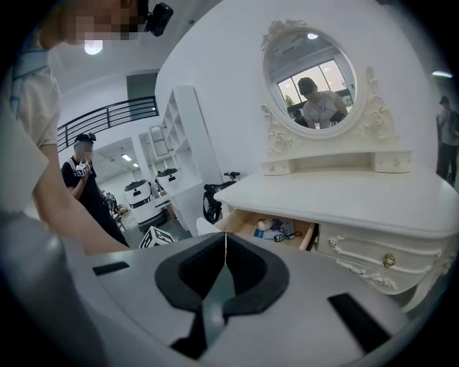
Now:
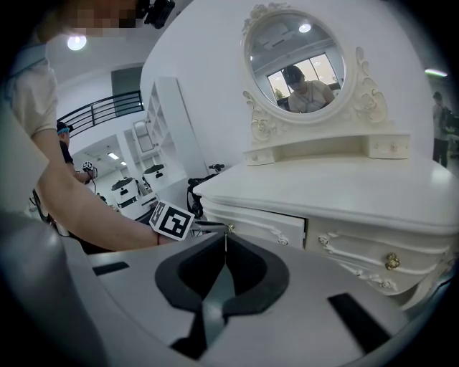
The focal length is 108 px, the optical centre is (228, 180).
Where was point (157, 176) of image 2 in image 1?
[170, 180]
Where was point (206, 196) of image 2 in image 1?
[229, 203]
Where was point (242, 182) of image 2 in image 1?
[262, 191]
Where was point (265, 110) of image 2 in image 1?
[281, 124]
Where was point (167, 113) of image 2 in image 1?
[185, 121]
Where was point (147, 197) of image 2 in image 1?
[160, 199]
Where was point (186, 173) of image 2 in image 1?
[201, 178]
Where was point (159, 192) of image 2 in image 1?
[176, 196]
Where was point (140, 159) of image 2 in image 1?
[151, 162]
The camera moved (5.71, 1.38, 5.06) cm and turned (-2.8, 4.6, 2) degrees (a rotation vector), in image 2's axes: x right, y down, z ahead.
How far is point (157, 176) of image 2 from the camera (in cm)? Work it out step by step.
Match in image 1: (170, 180)
Lens distortion: too large to triangulate
Depth by eye ≈ 219.7 cm
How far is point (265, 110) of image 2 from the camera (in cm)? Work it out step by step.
Match in image 1: (281, 124)
Lens distortion: too large to triangulate
Depth by eye ≈ 49.2 cm
